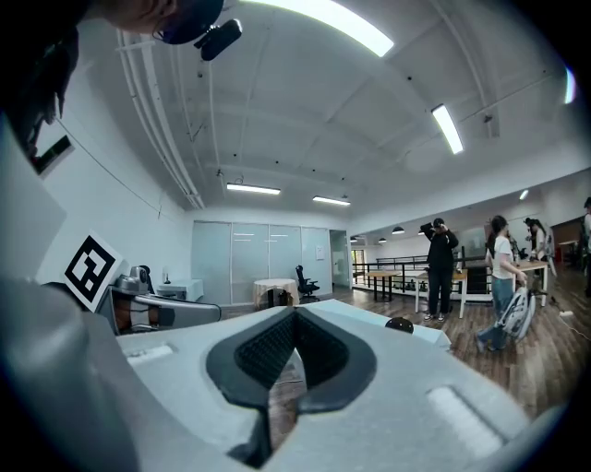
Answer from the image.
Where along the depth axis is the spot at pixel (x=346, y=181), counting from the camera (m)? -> 4.187 meters.
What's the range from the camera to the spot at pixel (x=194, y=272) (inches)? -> 121.7 inches.
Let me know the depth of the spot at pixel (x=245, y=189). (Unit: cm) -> 283.7 centimeters.
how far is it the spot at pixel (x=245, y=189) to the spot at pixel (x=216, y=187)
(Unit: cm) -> 151.5 centimeters.
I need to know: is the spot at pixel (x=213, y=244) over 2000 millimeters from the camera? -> Yes.
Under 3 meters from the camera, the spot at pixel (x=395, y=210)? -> No.
